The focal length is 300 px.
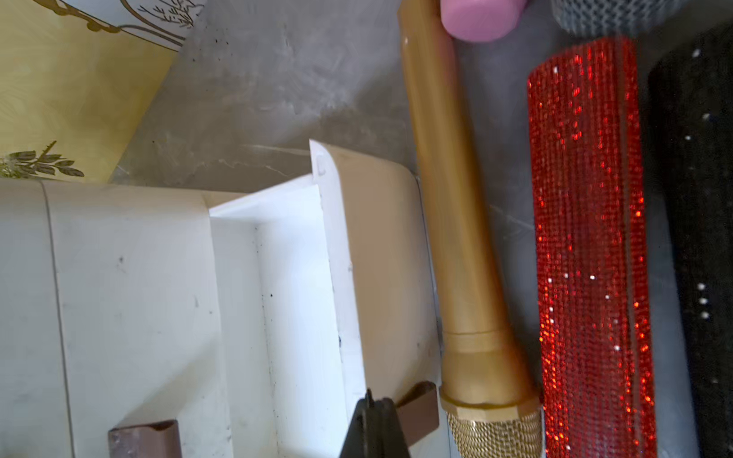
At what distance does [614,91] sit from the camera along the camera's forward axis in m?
0.115

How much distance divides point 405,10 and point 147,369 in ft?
0.791

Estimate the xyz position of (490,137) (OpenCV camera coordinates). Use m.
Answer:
(0.069, -0.047, 0.172)

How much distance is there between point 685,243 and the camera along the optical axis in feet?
0.363

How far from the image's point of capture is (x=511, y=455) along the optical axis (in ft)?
0.449

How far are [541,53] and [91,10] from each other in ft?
1.495

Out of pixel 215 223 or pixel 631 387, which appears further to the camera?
pixel 215 223

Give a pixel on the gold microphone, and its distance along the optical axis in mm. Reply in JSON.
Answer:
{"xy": [451, 204], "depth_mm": 158}

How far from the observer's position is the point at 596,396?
11.9cm

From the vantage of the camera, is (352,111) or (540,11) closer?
(540,11)

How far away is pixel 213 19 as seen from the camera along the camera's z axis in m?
0.349

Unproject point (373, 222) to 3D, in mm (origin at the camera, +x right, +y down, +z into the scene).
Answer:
(4, -3, 159)

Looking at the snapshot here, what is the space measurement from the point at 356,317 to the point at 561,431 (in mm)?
100

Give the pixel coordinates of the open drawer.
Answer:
[296, 321]

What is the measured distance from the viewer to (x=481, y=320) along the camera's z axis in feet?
0.491

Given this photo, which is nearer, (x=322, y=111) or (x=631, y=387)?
(x=631, y=387)

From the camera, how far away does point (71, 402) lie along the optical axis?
145 millimetres

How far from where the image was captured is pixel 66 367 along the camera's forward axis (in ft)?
0.476

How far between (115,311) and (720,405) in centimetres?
26.8
